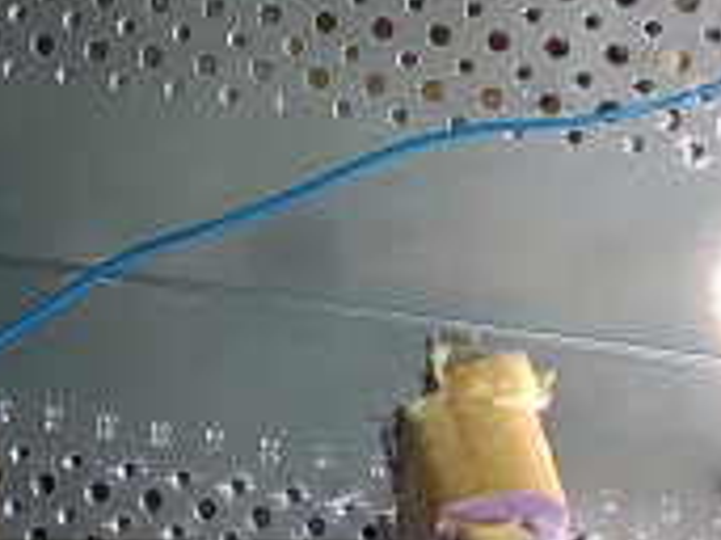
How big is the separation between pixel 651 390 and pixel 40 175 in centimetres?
22.8

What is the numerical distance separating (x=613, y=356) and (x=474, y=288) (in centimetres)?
5.3

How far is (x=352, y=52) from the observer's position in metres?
0.452

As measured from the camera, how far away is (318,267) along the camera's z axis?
45.4 centimetres

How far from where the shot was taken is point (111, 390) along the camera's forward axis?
1.491 ft

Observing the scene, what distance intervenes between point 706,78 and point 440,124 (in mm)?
90

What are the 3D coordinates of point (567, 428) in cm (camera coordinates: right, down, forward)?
(7.1, 5.5, 46.3)

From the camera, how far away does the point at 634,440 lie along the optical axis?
1.523ft

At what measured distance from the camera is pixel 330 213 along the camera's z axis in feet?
1.486

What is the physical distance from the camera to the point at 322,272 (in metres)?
0.454

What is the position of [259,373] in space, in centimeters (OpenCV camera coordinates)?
(-3.6, 3.7, 45.6)

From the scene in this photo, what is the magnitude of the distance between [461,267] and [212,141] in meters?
0.099

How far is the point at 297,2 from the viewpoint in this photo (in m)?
0.446

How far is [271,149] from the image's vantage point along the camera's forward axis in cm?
45.0

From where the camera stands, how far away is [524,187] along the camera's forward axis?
0.455 m

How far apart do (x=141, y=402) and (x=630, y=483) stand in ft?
0.570

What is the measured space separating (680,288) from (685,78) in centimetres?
7.2

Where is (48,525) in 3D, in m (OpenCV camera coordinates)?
(-0.114, 0.094, 0.458)
